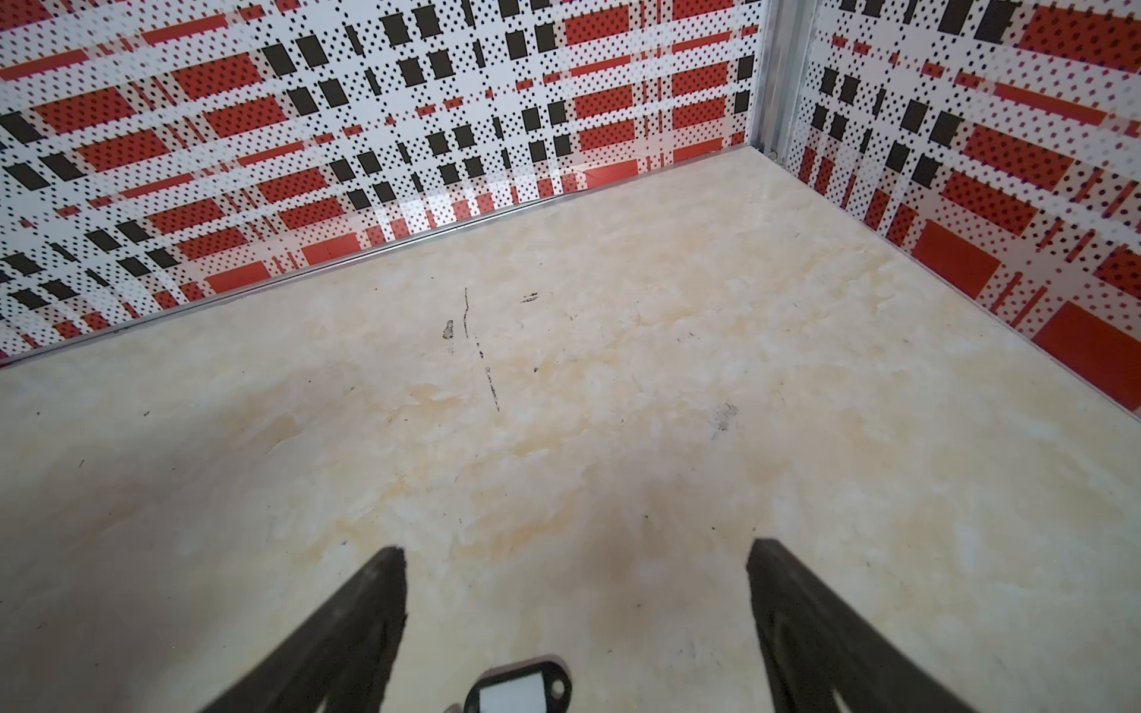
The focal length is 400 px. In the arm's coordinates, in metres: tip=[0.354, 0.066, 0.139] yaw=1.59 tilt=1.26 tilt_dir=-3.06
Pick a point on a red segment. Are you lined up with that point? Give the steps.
Red segment: at (960, 263)
Spot straight below the gripper: (624, 674)
Error right in the image ≈ 0.314 m
Error up in the image ≈ 0.259 m
Image right, in the arm's axes = (cos(yaw), sin(yaw)) = (cos(1.59), sin(1.59)) = (-0.019, 1.000)
Image up, in the arm's axes = (-sin(yaw), cos(yaw)) = (-1.000, -0.019)
Move = error right * image right + error up * image up = 0.314 * (-0.019, 1.000) + 0.259 * (-1.000, -0.019) = (-0.265, 0.309) m
New position = tip + move = (0.354, 0.066) + (-0.265, 0.309) = (0.089, 0.375) m
Distance to move = sqrt((-0.265)^2 + 0.309^2) = 0.407 m
Lined up (within 0.02 m)? 0.407 >= 0.02, so no
